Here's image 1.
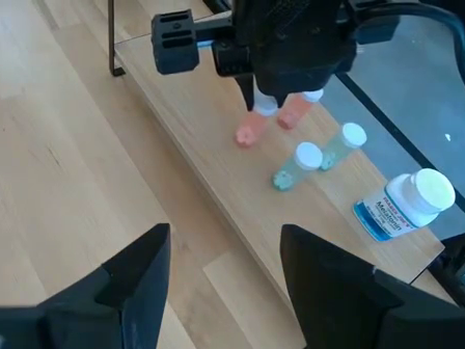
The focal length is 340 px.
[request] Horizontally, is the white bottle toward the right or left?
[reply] right
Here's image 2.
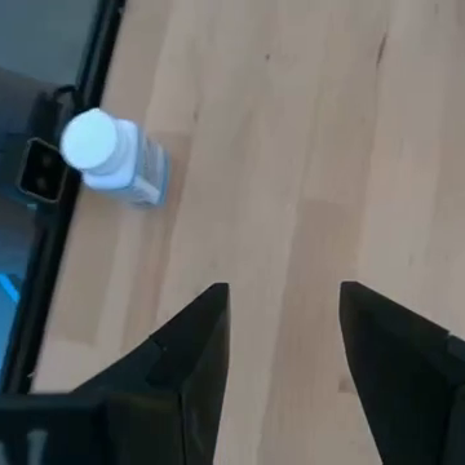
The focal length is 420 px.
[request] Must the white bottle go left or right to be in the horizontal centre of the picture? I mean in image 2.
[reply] right
